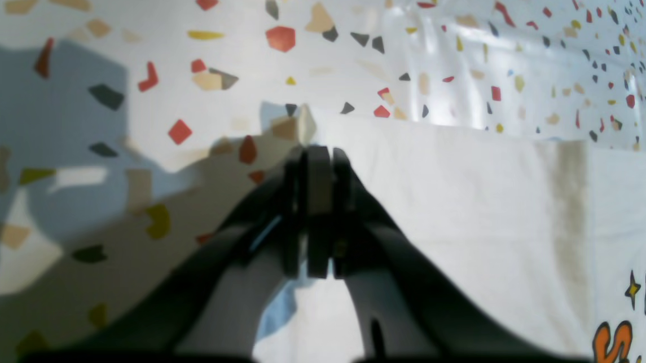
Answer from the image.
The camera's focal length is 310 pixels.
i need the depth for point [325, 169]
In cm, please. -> Looks like 9.8 centimeters.
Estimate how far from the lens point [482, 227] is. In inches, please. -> It's 7.0 inches away.
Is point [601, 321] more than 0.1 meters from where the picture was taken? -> yep
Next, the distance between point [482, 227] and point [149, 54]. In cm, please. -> Best guess: 18.6 centimeters.
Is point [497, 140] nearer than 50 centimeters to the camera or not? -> yep
